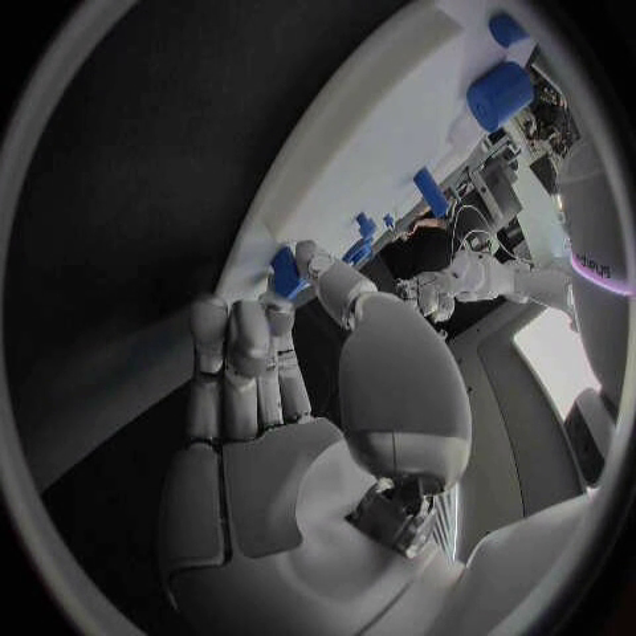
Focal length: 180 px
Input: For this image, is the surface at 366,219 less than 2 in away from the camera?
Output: Nope.
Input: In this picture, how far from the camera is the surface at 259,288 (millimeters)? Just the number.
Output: 147
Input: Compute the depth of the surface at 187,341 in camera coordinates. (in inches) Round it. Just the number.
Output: 5
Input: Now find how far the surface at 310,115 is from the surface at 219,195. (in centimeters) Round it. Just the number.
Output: 4
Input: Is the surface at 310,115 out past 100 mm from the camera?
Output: Nope.
